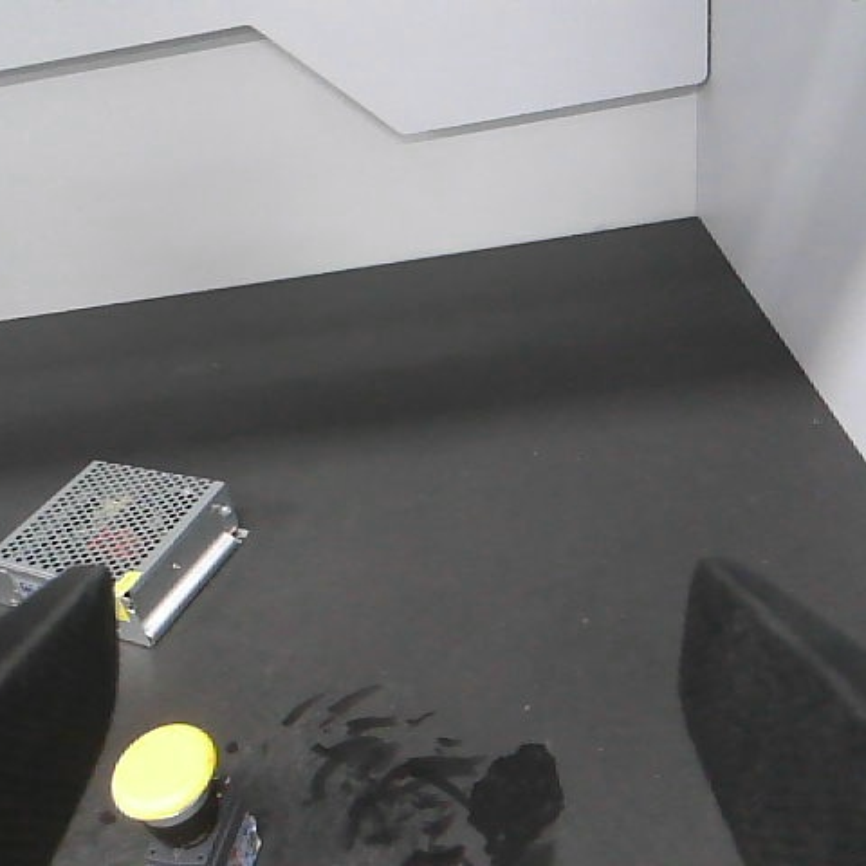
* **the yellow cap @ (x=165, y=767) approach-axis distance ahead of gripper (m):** 0.17
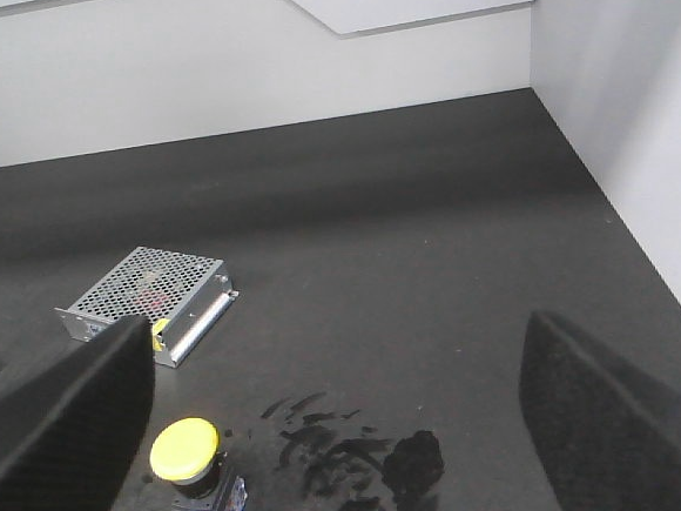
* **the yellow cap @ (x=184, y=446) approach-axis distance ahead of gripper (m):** 0.16
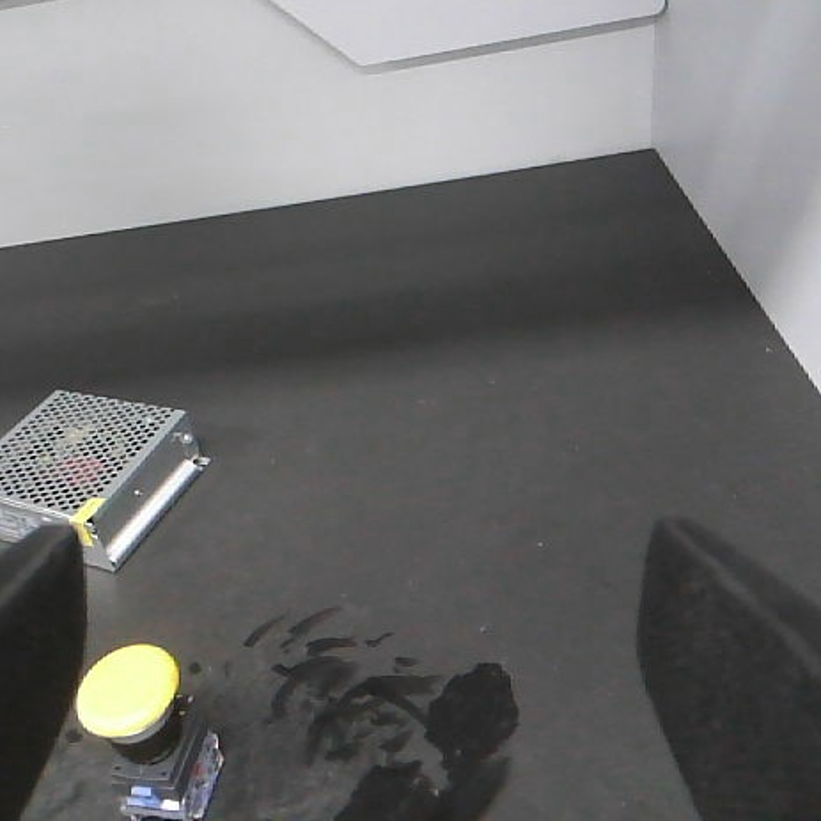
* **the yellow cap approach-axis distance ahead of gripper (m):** 0.17
